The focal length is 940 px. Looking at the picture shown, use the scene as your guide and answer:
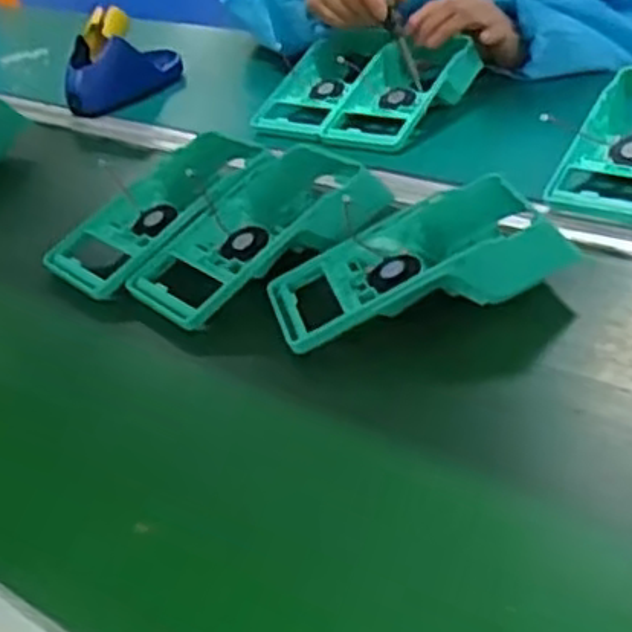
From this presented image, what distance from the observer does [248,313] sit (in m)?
0.63

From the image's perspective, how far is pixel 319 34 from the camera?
2.957 feet

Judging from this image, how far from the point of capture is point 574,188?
68.2 centimetres

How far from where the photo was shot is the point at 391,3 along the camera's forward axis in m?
0.85

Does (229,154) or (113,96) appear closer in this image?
(229,154)

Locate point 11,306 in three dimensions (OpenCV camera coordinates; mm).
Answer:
(-374, -13, 1160)

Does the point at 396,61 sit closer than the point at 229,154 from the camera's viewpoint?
No

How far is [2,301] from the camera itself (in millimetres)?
1166

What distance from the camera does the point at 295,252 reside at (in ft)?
2.11

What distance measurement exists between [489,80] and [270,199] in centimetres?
33.7

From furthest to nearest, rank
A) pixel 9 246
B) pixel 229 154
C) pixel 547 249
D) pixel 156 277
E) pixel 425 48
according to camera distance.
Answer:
pixel 9 246, pixel 425 48, pixel 229 154, pixel 156 277, pixel 547 249

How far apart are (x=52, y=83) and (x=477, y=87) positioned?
1.785ft

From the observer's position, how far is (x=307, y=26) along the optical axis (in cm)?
92.8

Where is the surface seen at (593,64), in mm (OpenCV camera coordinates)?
(272, -246, 904)

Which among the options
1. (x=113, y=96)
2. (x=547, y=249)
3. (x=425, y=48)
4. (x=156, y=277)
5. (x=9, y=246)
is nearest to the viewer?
(x=547, y=249)

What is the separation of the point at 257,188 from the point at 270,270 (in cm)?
9.0

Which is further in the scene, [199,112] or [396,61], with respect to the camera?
[199,112]

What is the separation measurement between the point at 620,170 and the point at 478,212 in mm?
124

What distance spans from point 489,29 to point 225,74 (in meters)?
0.35

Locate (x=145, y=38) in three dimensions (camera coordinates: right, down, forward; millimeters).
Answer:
(-181, -294, 985)

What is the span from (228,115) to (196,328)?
1.784 ft

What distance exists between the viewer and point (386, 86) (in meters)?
0.86

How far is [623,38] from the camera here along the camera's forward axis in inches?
35.63
